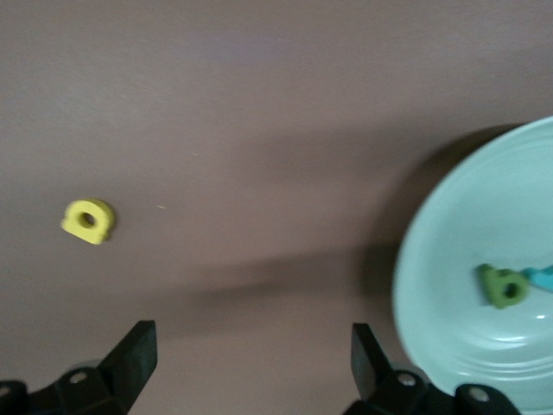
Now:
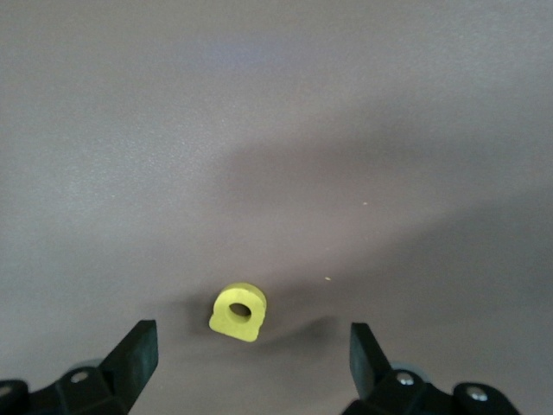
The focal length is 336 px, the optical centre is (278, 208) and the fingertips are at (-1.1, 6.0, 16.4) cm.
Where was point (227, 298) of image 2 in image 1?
[78, 207]
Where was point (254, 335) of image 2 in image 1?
[98, 239]
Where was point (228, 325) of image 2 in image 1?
[76, 228]
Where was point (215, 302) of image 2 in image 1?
[67, 208]
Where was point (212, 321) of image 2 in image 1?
[62, 222]
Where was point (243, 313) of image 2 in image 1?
[90, 221]
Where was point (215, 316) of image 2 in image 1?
[66, 219]
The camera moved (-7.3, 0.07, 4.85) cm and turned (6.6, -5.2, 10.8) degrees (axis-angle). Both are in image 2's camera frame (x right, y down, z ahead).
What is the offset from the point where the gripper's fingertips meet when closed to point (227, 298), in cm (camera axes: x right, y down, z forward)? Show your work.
In image 1: (78, 207)
Lens distortion: small
Corrected for the turn = (78, 207) rotated by (-6.6, 5.2, -10.8) degrees = (122, 278)
Disparity in x = 122 − 227 = -105 px
Pixels from centre = 122 − 278 = -156 px
Depth = (focal length × move right − pixels from centre × move ahead) / disparity = (336 × (-7.3) − (-156) × 4.85) / (-105) = (-2452.8 − (-756.6)) / (-105) = -1696.2 / (-105) = 16.2 cm
Right of the camera = (x − centre x) × depth / focal length = (227 − 278) × 16.2 / 336 = -2.5 cm
Down from the camera = (y − centre y) × depth / focal length = (298 − 208) × 16.2 / 336 = 4.3 cm
From the fingertips = (right, down, depth) − fingertips = (-2.5, 4.3, 16.2) − (-1.1, 6.0, 16.4) = (-1.4, -1.7, -0.2) cm
Between the fingers? maybe
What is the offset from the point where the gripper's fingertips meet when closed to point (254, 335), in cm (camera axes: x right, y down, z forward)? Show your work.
In image 1: (98, 239)
Lens distortion: small
Corrected for the turn = (98, 239) rotated by (-6.6, 5.2, -10.8) degrees = (144, 306)
Disparity in x = 144 − 254 = -110 px
Pixels from centre = 144 − 278 = -134 px
Depth = (focal length × move right − pixels from centre × move ahead) / disparity = (336 × (-7.3) − (-134) × 4.85) / (-110) = (-2452.8 − (-649.9)) / (-110) = -1802.9 / (-110) = 16.4 cm
Right of the camera = (x − centre x) × depth / focal length = (254 − 278) × 16.4 / 336 = -1.2 cm
Down from the camera = (y − centre y) × depth / focal length = (335 − 208) × 16.4 / 336 = 6.2 cm
From the fingertips = (right, down, depth) − fingertips = (-1.2, 6.2, 16.4) − (-1.1, 6.0, 16.4) = (-0.1, 0.2, 0.0) cm
Between the fingers? yes
